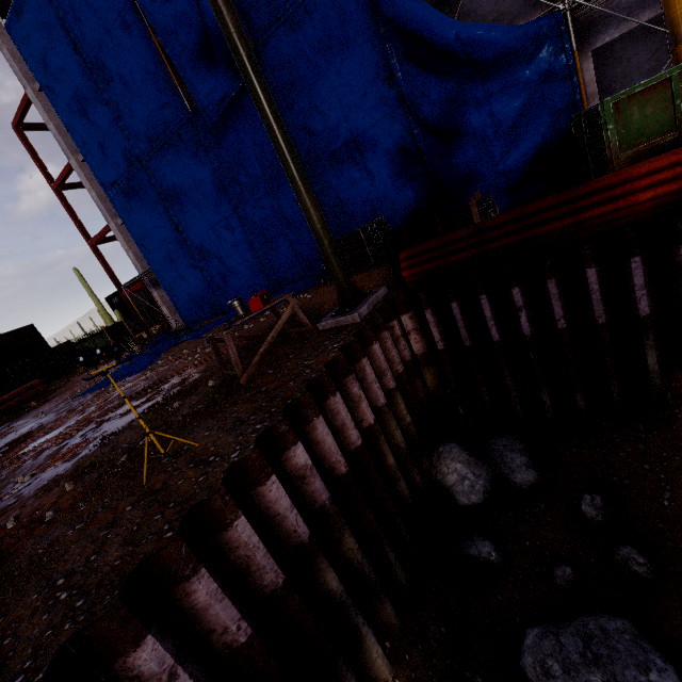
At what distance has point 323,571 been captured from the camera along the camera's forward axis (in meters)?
3.91

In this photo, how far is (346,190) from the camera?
40.0 ft

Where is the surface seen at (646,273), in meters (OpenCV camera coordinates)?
(4.20, -0.93, 4.69)

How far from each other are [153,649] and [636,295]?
262 inches

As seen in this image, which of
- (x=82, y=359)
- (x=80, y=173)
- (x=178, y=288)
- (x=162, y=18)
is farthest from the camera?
(x=80, y=173)

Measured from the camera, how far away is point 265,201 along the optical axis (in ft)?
45.7

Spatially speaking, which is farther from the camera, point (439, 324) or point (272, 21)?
point (272, 21)

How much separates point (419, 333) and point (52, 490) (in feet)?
21.1

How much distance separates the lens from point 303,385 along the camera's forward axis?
15.4ft

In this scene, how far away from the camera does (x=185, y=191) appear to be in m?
15.6

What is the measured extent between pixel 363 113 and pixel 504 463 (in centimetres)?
1073

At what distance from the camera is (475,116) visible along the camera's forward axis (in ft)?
30.7

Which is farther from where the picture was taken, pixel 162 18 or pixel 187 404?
pixel 162 18

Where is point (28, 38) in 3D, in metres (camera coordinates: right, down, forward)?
(-14.25, -13.77, 15.54)

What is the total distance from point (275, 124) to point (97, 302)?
2260 cm

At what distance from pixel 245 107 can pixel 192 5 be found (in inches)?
127

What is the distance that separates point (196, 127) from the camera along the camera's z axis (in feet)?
45.1

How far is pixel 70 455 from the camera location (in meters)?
6.18

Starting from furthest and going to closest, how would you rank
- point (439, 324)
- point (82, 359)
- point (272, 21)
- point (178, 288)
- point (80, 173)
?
point (80, 173) > point (178, 288) > point (272, 21) > point (439, 324) > point (82, 359)

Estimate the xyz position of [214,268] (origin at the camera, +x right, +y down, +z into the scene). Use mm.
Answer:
(-6307, -3646, 17031)

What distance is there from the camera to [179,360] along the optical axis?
10.8 meters

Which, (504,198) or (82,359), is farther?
(504,198)

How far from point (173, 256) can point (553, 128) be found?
17.1 metres
